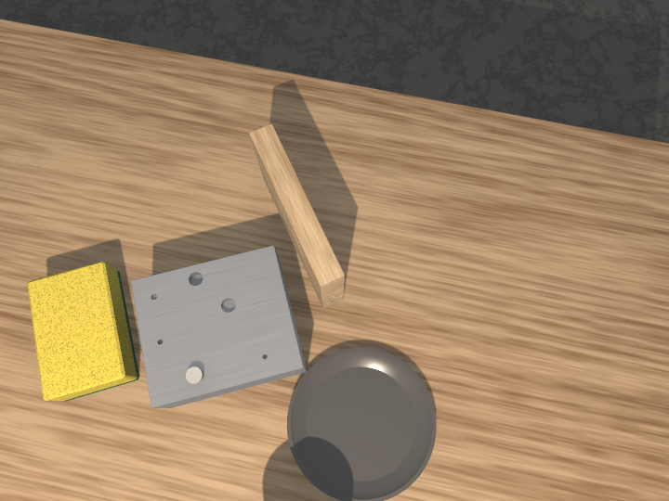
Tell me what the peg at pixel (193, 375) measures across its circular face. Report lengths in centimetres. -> 1.3 centimetres
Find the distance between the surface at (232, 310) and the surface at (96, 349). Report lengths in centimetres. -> 12.4 centimetres
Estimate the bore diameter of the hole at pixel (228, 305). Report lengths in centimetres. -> 1.2 centimetres
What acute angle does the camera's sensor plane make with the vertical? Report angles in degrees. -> 74 degrees
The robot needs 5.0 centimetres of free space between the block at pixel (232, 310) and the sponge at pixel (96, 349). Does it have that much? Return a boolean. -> False
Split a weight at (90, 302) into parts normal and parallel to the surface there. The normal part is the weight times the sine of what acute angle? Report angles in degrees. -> 90 degrees
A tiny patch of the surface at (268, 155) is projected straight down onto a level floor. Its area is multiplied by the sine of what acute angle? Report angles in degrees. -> 90 degrees
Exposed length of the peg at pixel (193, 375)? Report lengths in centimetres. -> 0.7 centimetres
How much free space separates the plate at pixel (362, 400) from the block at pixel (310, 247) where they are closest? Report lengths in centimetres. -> 4.3 centimetres
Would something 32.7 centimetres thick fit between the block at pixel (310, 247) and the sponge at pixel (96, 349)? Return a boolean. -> False
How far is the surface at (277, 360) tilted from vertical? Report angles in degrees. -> 90 degrees
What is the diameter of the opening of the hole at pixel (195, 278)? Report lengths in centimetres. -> 1.2 centimetres
